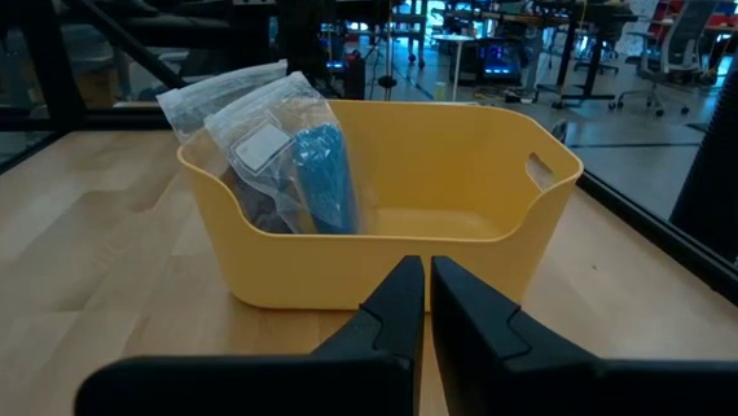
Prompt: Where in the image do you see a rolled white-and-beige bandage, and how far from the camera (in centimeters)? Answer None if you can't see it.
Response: None

